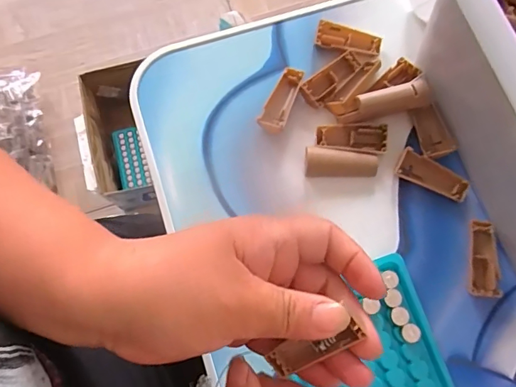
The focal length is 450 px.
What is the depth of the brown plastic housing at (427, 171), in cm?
31.1
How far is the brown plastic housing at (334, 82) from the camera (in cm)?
32.6
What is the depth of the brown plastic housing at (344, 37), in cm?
33.5
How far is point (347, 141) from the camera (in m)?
0.31
